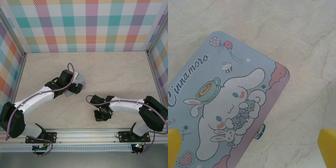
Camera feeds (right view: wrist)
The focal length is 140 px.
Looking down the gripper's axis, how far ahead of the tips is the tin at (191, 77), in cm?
~9.9 cm

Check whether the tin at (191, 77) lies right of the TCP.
Nope

